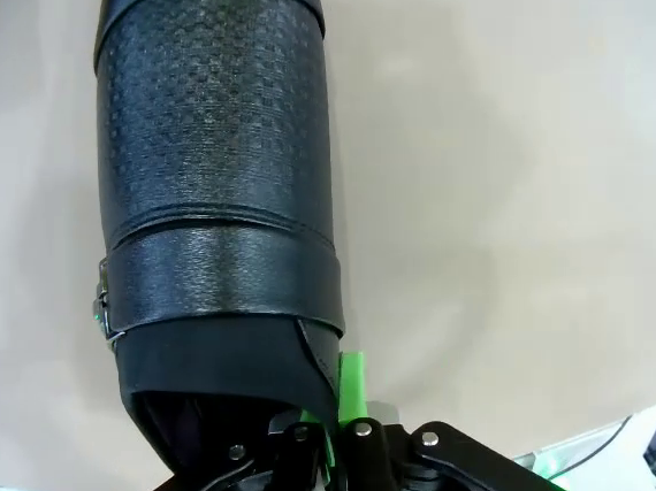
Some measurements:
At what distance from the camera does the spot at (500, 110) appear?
16.4 centimeters.
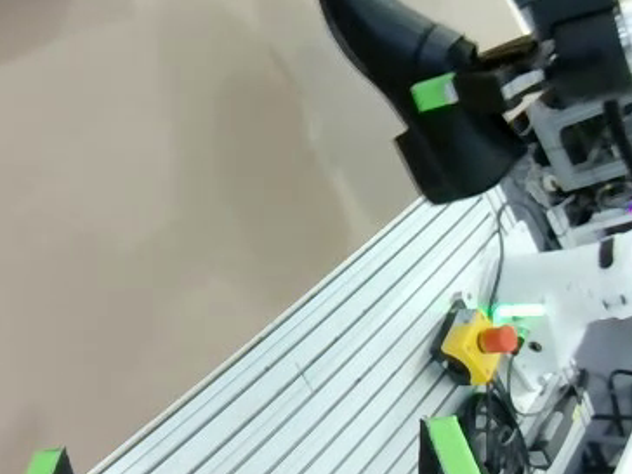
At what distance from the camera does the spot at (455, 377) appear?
85.8 centimeters.
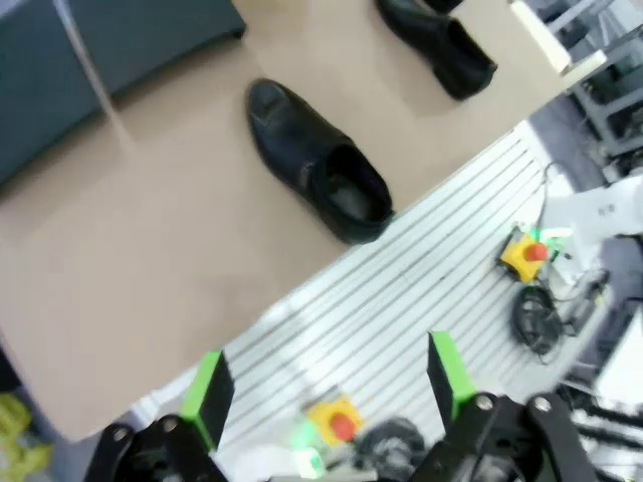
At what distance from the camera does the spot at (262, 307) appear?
46.2 centimeters.
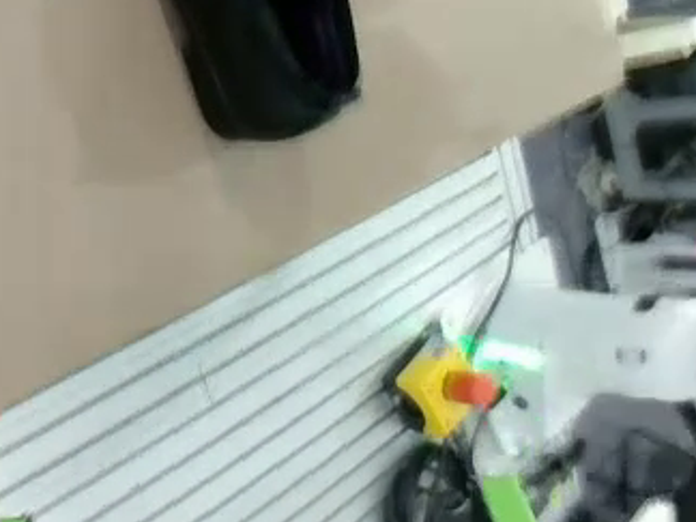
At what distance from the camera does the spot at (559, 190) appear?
249.4 centimeters.
